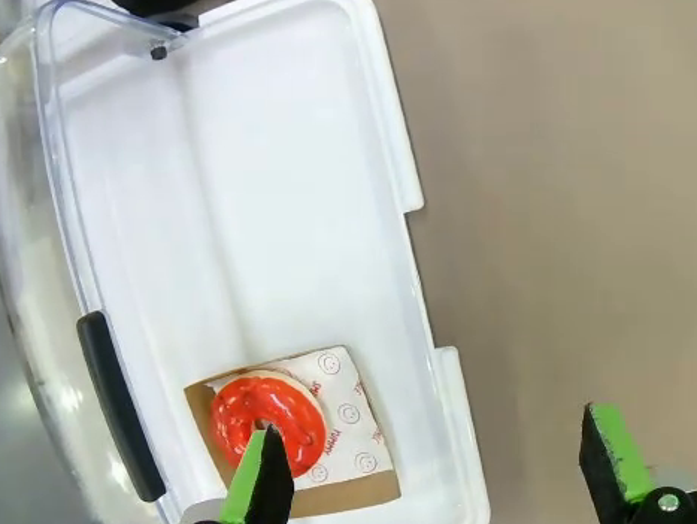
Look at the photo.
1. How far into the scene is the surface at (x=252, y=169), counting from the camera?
around 15.6 inches
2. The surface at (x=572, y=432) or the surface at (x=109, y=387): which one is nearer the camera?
the surface at (x=109, y=387)
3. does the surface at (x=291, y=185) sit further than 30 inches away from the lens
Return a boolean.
false
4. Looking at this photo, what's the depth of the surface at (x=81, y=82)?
around 16.0 inches
